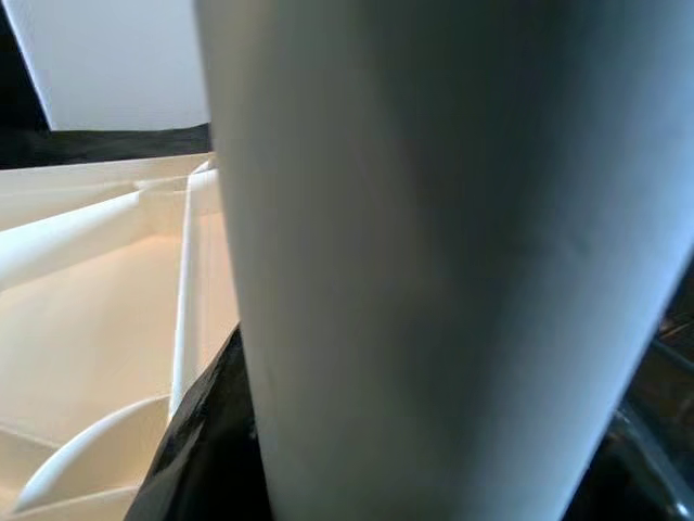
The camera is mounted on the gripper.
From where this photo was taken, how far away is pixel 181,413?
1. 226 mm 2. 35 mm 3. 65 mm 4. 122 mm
3.
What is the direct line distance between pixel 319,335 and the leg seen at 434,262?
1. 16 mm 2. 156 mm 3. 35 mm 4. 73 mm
1.
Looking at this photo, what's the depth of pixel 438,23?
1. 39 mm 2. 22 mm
1.
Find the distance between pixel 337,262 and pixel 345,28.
22 mm
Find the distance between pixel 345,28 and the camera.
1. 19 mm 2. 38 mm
2.
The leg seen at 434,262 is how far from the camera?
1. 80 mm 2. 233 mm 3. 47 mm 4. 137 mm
3.
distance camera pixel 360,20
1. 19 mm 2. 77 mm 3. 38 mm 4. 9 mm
3.
